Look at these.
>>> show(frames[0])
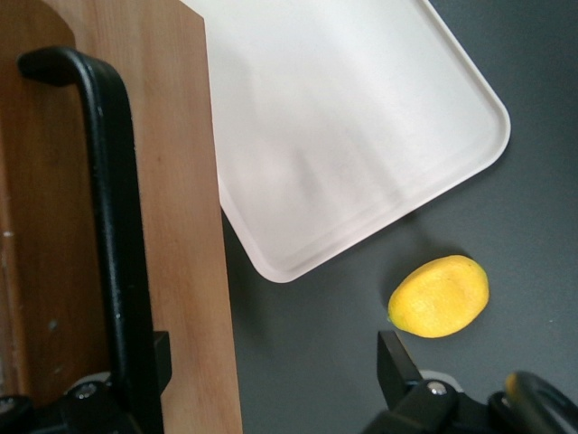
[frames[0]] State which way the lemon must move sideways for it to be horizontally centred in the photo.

left

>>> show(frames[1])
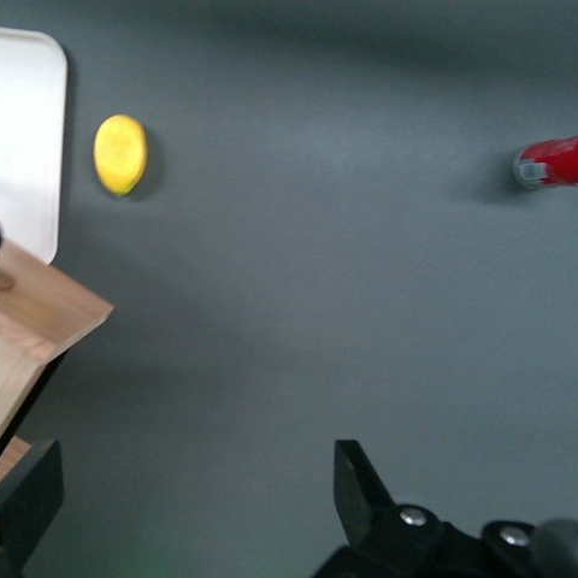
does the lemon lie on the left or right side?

left

